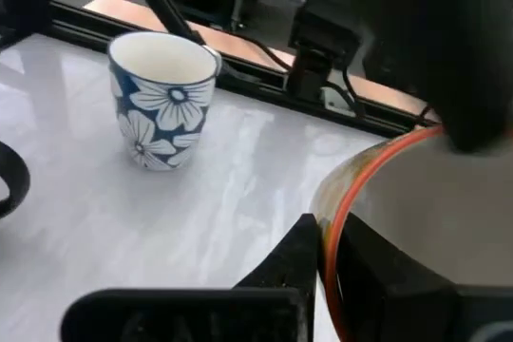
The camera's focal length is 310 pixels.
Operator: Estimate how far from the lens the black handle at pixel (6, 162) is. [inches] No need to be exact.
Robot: Estimated at 7 inches.
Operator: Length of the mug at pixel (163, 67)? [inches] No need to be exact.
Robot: I'd put the mug at pixel (163, 67) at 5 inches.
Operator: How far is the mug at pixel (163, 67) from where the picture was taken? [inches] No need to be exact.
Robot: That's 9 inches.
